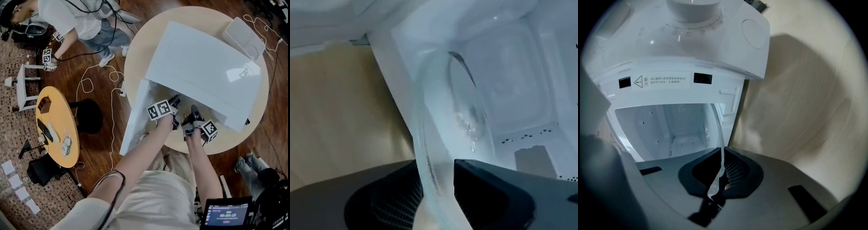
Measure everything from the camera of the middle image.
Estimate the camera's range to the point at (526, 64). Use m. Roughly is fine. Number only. 0.26
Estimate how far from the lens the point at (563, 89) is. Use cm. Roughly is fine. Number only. 21
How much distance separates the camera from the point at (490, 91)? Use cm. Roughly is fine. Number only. 32
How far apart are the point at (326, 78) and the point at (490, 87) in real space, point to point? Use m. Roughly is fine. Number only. 0.33
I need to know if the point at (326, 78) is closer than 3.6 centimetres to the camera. no
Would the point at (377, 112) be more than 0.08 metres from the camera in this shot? yes
